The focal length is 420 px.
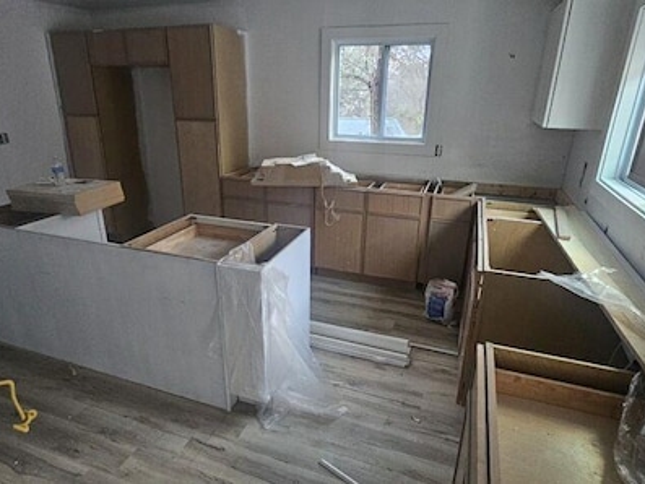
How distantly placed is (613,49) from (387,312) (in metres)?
2.09

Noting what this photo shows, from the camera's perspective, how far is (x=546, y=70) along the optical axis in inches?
110

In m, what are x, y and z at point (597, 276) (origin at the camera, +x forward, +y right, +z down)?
(1.79, 1.13, 0.15)

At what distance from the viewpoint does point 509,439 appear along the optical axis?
116 centimetres

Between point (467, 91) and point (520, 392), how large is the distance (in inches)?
107

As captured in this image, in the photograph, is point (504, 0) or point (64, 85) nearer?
point (504, 0)

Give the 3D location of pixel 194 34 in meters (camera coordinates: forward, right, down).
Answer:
(3.40, -1.07, -1.71)

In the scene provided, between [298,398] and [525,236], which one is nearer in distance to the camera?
[298,398]

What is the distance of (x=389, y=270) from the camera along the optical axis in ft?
11.4

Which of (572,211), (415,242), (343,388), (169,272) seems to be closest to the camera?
(169,272)

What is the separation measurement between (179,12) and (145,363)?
129 inches

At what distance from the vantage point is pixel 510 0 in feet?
10.2

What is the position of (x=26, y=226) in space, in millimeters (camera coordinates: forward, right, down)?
(2230, -1648, -85)

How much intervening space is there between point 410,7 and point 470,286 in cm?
228

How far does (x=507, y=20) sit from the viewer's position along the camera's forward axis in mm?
3141

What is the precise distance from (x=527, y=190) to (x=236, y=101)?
2.60m

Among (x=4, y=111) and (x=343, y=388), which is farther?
(x=4, y=111)

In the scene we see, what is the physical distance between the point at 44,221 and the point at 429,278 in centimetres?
273

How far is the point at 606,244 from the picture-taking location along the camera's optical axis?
2176 millimetres

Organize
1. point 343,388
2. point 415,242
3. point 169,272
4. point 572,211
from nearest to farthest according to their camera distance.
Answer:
point 169,272 < point 343,388 < point 572,211 < point 415,242

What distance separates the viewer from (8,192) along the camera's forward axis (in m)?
2.34

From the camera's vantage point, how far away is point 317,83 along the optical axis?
3.68m

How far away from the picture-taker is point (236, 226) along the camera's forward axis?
92.3 inches
